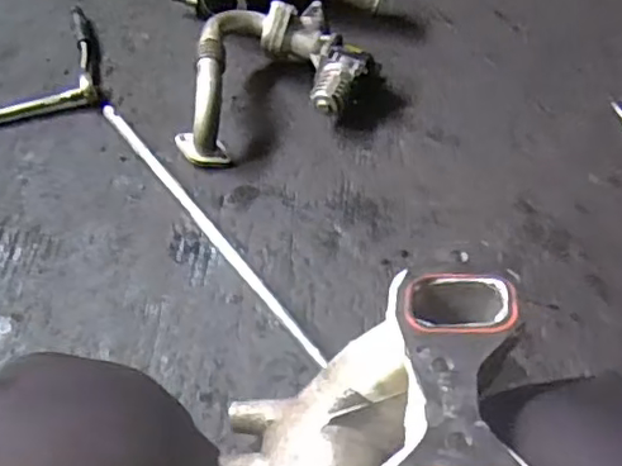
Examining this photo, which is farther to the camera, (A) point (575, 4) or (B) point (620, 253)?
(A) point (575, 4)

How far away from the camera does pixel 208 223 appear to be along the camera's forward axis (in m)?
0.914

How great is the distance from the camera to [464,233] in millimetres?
928

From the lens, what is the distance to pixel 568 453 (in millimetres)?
290

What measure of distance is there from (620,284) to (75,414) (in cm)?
75.7

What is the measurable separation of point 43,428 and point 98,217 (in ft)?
2.123

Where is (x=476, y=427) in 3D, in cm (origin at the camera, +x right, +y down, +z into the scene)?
(6.3, 7.4, 28.2)

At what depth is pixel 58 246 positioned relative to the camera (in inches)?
35.39

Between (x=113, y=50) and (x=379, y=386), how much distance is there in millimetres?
889

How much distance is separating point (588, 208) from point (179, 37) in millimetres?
639

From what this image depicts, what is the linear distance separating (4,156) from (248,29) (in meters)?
0.373

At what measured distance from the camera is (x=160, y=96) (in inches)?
41.30

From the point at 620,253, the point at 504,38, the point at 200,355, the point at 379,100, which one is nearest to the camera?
the point at 200,355

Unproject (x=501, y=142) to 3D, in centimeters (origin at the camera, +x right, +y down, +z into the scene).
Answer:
(26.3, -12.5, 103.0)

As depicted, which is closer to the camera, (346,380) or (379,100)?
(346,380)

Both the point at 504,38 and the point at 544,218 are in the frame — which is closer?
the point at 544,218

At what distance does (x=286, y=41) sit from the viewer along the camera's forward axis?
1021 millimetres

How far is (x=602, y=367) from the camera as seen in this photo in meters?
0.829

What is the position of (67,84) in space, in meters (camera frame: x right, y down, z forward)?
(-0.346, -0.212, 1.064)

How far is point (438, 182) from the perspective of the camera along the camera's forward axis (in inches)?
38.43

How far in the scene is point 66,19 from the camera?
112.3 cm

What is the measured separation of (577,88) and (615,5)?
0.771 ft

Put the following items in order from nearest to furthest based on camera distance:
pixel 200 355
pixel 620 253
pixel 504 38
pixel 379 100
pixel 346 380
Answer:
pixel 346 380
pixel 200 355
pixel 620 253
pixel 379 100
pixel 504 38
